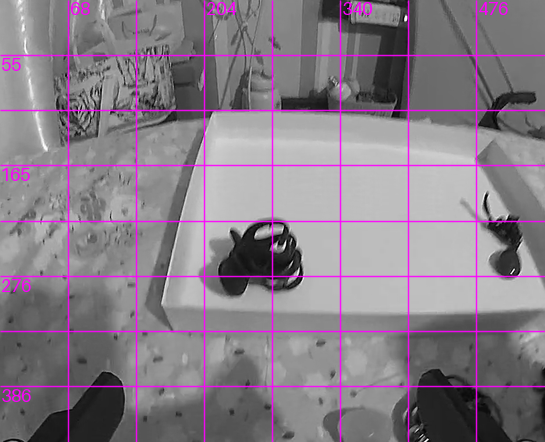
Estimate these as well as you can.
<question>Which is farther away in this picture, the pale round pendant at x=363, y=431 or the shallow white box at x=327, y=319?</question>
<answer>The shallow white box</answer>
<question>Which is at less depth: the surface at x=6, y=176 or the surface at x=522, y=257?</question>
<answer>The surface at x=522, y=257</answer>
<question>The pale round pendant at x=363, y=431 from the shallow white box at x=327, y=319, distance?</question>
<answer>Roughly 6.8 cm</answer>
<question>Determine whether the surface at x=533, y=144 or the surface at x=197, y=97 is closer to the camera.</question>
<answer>The surface at x=533, y=144</answer>
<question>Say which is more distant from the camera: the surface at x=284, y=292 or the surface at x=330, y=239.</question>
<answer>The surface at x=330, y=239</answer>
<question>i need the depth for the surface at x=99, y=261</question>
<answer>Roughly 25.5 cm</answer>
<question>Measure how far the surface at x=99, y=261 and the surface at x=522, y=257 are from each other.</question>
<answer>Roughly 36.4 cm</answer>
